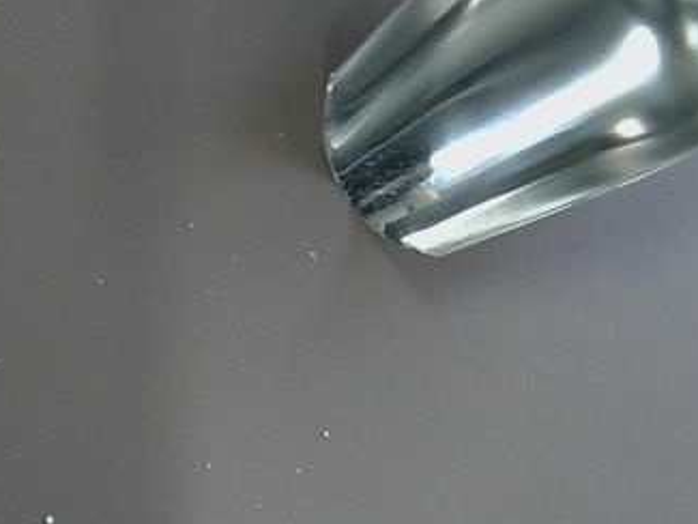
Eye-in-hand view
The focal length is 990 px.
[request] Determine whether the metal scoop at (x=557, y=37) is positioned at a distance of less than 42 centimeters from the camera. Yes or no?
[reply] Yes.
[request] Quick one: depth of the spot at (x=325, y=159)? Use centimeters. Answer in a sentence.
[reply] The distance from the camera to the spot at (x=325, y=159) comes out to 35.0 centimeters.
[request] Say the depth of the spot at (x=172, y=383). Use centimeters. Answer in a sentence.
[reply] The z-distance from the camera to the spot at (x=172, y=383) is 34.5 centimeters.
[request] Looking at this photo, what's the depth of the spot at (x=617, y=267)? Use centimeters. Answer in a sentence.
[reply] Measured from the camera, the spot at (x=617, y=267) is 35.4 centimeters away.
